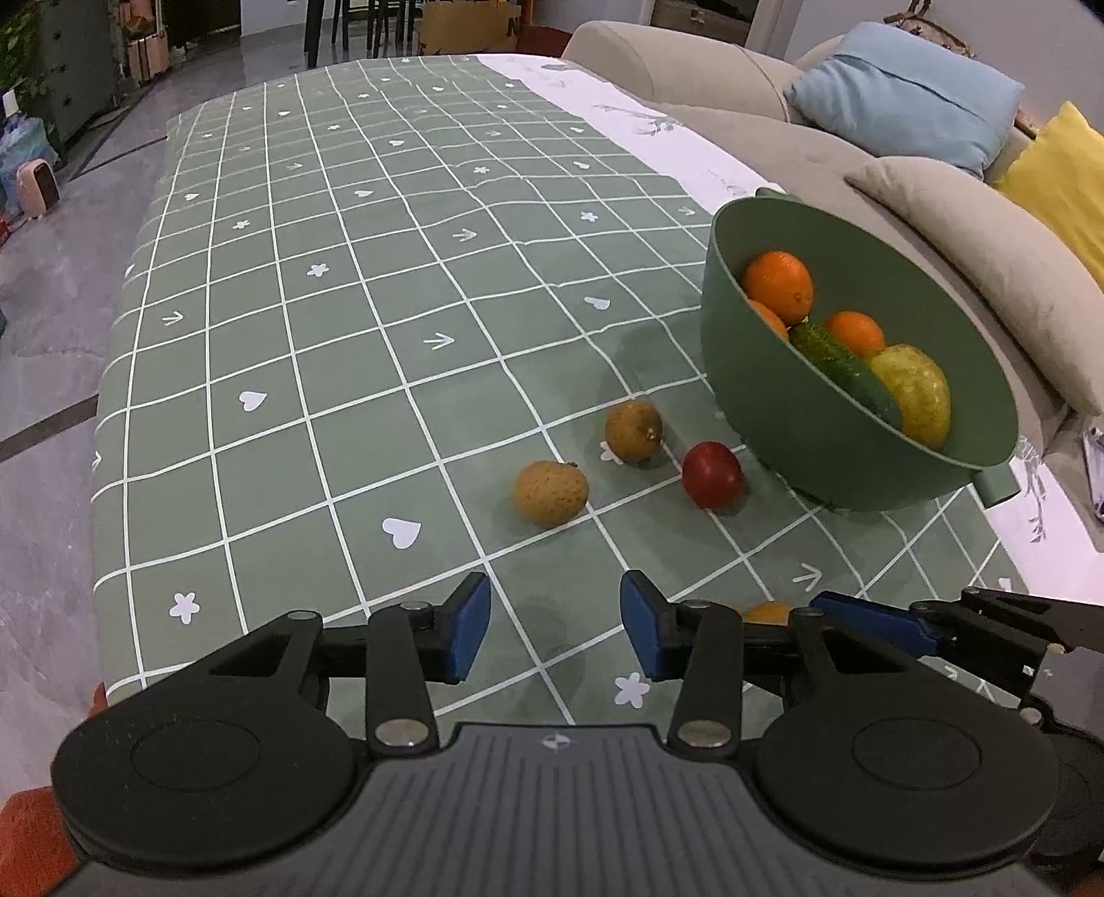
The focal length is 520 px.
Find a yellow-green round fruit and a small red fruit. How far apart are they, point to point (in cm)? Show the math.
Yellow-green round fruit: pixel (910, 375), depth ≈ 22.3 cm
Small red fruit: pixel (711, 471), depth ≈ 21.1 cm
Difference across the image ≈ 13.2 cm
Depth difference = 22.3 - 21.1 = 1.2 cm
Total distance = sqrt(difference across the image^2 + depth difference^2) = sqrt(13.2^2 + 1.2^2) = 13.3 cm
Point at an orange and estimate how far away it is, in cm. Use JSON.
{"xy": [776, 281], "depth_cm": 26.0}
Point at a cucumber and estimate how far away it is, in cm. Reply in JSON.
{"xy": [829, 356], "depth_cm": 21.2}
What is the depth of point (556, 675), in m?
0.174
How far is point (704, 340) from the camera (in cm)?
23.8
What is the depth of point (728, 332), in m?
0.203
